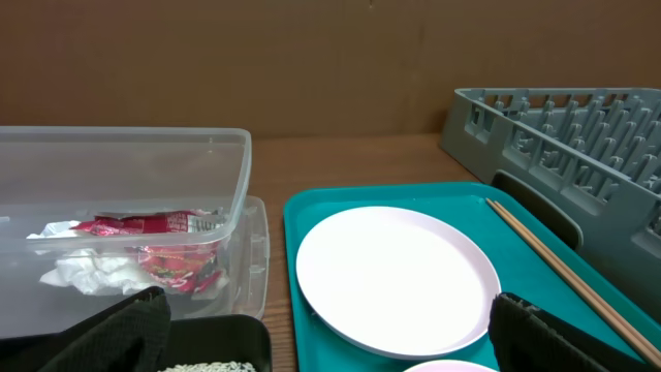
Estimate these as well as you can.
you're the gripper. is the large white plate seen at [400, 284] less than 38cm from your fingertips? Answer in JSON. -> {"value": true}
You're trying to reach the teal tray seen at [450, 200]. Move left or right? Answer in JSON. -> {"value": "right"}
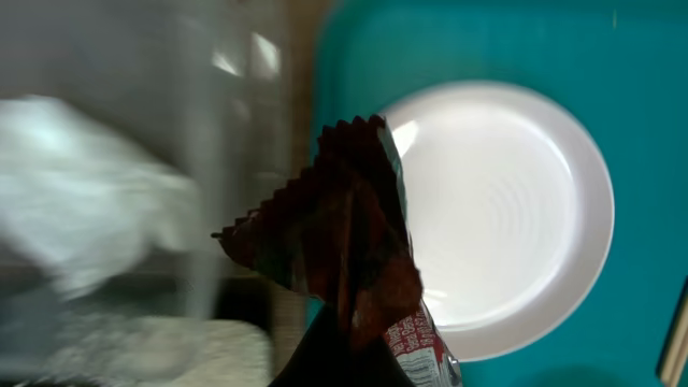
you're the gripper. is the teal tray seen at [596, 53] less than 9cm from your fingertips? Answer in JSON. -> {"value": false}
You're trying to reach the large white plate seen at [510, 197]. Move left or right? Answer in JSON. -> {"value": "right"}
